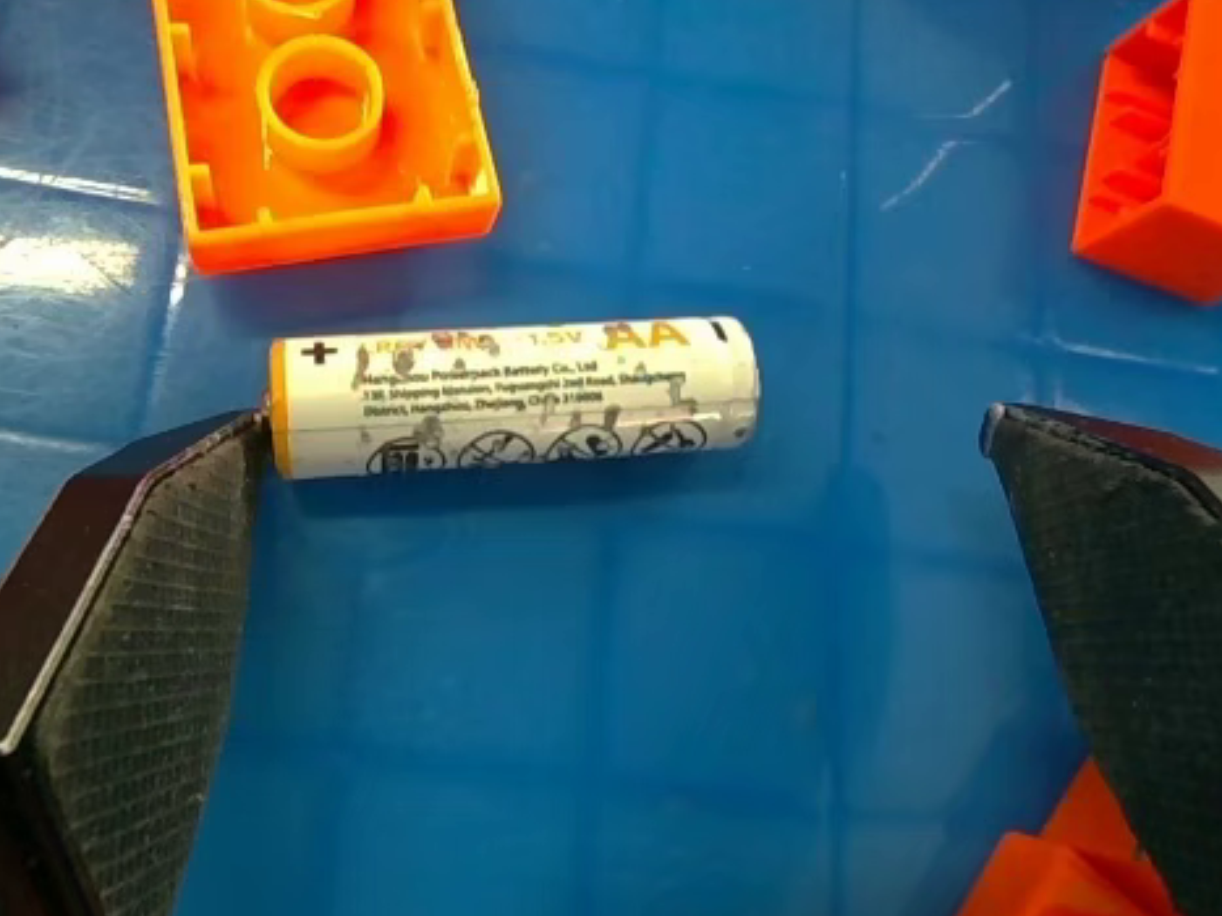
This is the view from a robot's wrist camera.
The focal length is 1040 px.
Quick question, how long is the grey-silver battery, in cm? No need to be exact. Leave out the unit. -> 5
